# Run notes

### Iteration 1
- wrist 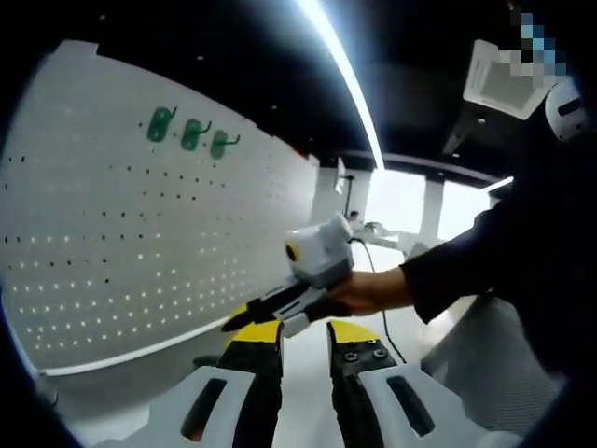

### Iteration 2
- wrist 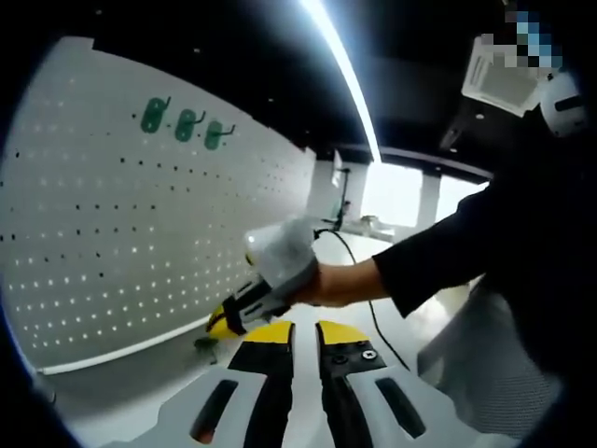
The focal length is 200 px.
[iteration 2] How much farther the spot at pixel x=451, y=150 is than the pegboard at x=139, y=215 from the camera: 309 centimeters.
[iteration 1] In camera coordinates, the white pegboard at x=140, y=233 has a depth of 18 centimeters.
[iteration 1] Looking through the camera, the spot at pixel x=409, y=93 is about 203 centimeters away.
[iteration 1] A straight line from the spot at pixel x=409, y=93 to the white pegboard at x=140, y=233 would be 319 centimeters long.
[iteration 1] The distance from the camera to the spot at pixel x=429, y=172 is 426 centimeters.
